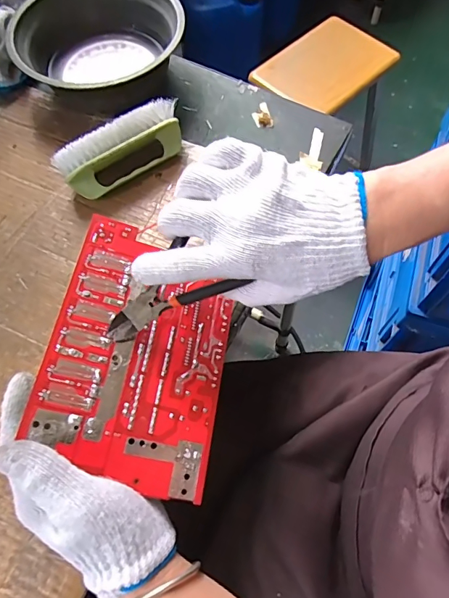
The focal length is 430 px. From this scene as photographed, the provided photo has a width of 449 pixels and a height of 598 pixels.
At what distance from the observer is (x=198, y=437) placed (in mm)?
312

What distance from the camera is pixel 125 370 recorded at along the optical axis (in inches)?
12.36

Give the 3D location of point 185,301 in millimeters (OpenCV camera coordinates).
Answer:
(-28, 2, 311)

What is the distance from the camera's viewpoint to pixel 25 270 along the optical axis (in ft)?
1.364

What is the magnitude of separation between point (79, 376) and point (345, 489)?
294 mm

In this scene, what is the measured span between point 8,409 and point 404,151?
1486 millimetres

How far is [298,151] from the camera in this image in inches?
18.60

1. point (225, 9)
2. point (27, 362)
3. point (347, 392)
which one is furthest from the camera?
point (225, 9)

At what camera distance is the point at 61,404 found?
0.955ft

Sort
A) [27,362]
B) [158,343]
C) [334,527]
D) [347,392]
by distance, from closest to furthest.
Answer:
[158,343] → [27,362] → [334,527] → [347,392]

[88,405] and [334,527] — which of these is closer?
[88,405]

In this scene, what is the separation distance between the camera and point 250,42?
1314 mm

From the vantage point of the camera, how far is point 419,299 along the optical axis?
584 mm

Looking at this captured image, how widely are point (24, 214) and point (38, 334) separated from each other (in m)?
0.136

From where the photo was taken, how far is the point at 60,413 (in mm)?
289

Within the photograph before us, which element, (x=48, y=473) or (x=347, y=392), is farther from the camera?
(x=347, y=392)

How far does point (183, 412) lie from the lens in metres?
0.316

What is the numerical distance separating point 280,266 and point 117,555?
20.1 cm

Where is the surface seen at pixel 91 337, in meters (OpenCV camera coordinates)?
(-0.097, 0.028, 0.314)

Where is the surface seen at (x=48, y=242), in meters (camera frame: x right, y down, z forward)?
(-0.175, -0.056, 0.429)

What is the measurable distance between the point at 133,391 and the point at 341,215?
0.188 m

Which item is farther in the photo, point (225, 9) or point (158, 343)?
point (225, 9)

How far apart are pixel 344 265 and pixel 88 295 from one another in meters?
0.189
